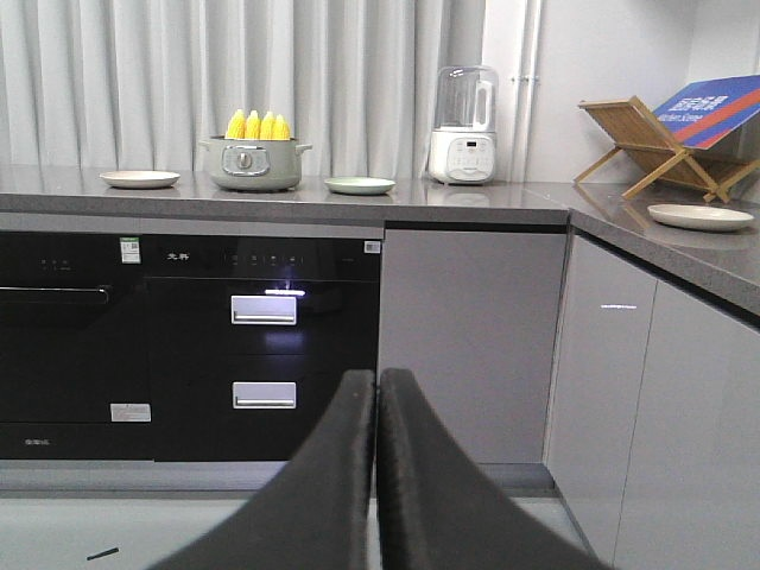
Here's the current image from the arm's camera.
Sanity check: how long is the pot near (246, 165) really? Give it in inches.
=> 9.6
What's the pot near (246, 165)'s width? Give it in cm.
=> 12.6
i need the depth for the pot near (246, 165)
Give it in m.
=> 1.486
